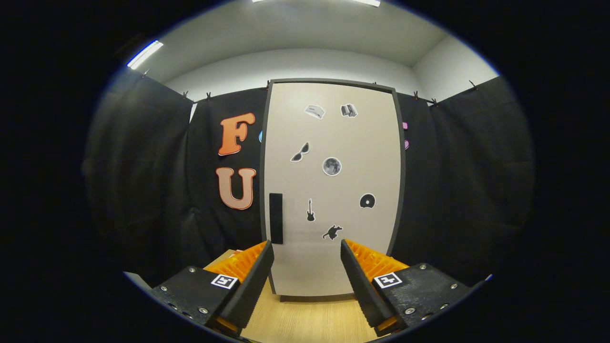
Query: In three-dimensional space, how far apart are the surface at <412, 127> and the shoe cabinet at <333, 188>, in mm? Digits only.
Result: 953
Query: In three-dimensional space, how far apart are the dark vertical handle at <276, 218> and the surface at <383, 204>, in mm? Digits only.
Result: 277
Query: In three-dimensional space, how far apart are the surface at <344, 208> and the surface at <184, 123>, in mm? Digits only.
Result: 1308
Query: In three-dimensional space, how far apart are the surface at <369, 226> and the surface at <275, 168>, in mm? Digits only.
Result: 295
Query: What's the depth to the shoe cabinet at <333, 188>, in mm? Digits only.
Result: 372
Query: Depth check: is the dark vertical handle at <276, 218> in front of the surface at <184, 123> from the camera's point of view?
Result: yes
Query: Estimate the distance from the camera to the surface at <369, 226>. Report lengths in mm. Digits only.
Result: 375
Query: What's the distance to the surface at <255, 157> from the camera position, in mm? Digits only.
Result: 911
